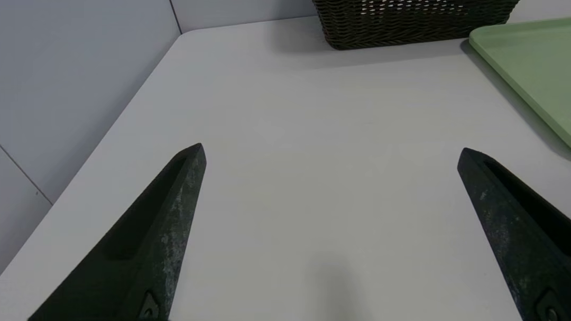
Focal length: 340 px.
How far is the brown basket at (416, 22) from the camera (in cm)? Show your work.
Actual span ~ 24.3 cm
Opposite edges: (317, 12), (510, 12)
Span in pixels = 510 - 317 = 193 px
Depth = focal length * actual span / span in pixels = 340 * 24.3 / 193 = 42.8 cm
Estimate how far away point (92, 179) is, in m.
0.307
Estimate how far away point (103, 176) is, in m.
0.308
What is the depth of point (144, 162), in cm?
31.8
